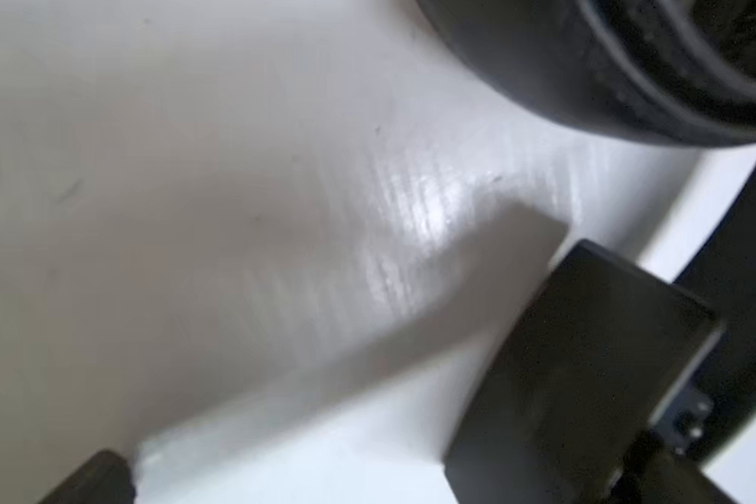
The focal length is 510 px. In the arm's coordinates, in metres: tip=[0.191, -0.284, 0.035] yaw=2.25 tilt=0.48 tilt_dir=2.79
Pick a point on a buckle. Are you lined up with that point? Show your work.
Buckle: at (569, 422)
Where the gripper would land: (346, 404)
Error right in the picture ≈ 0.039 m
Error up in the picture ≈ 0.003 m
Picture right, in the arm's axes = (cos(yaw), sin(yaw)) = (cos(2.25), sin(2.25)) = (-0.628, 0.778)
Picture up, in the arm's axes = (-sin(yaw), cos(yaw)) = (-0.778, -0.628)
Move = error right × picture right + error up × picture up = 0.039 × (-0.628, 0.778) + 0.003 × (-0.778, -0.628) = (-0.027, 0.028) m
Target = tip + move = (0.191, -0.284) + (-0.027, 0.028) = (0.164, -0.256) m
Distance to move = √((-0.027)² + 0.028²) = 0.039 m
Lined up (within 0.02 m)? 0.039 ≥ 0.02, so no
